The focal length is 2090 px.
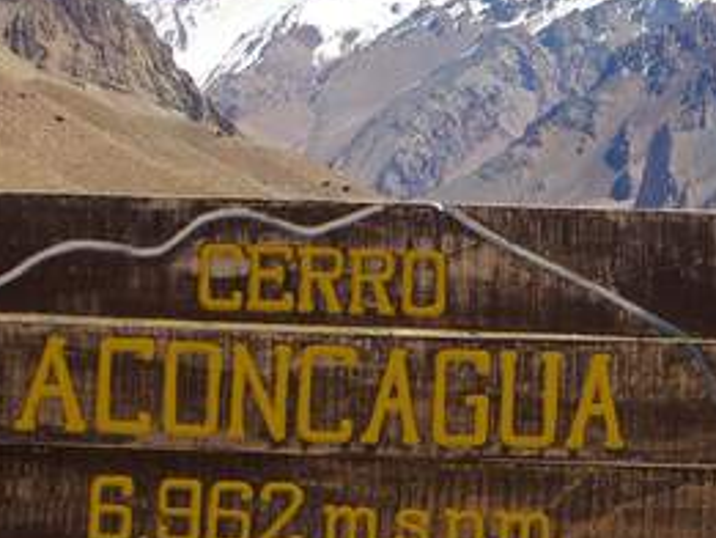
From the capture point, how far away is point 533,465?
20.0 ft

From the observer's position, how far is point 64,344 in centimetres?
634

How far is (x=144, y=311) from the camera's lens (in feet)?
20.6

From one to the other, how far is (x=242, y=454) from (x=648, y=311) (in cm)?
126

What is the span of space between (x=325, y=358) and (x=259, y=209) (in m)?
0.49

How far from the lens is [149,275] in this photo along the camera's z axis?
6.29 meters

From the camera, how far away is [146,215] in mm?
6300

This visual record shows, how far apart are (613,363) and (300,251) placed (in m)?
0.98

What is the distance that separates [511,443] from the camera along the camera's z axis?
610 cm

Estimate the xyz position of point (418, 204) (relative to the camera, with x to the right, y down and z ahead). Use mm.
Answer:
(178, -189, 6162)

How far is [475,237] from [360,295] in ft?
1.24

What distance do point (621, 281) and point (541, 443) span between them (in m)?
0.53

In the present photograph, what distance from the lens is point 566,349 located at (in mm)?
6083

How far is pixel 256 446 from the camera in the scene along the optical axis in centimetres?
618

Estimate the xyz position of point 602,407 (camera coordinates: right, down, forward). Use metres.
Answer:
(0.71, 0.41, 6.06)

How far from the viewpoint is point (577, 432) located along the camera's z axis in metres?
6.07

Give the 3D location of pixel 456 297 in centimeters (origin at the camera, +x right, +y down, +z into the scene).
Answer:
(29, 8, 615)

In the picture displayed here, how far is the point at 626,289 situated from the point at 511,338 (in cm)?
37
